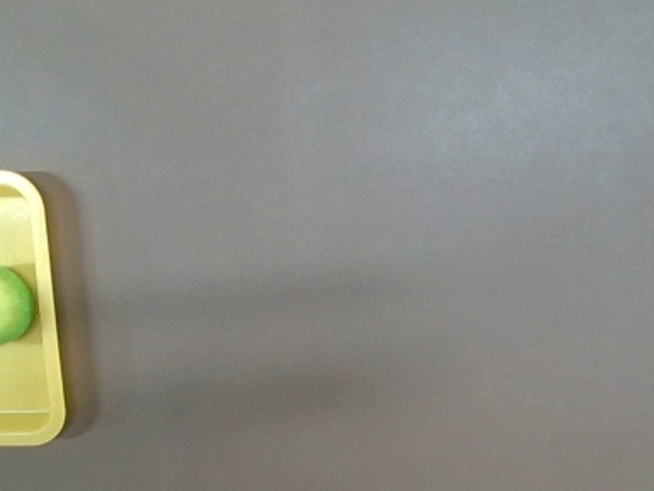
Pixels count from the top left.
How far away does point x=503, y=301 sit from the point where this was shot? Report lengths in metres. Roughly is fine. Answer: 0.61 metres
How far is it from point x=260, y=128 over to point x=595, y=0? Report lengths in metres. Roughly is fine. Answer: 0.32 metres
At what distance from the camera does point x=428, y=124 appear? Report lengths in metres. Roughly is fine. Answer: 0.60 metres
